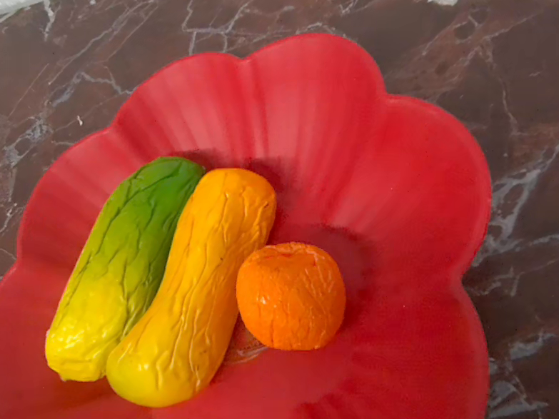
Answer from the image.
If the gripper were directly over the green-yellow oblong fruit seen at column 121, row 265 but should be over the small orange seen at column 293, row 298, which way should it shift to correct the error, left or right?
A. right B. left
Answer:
A.
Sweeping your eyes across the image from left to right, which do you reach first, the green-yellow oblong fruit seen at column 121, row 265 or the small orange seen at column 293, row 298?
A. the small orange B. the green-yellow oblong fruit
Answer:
B.
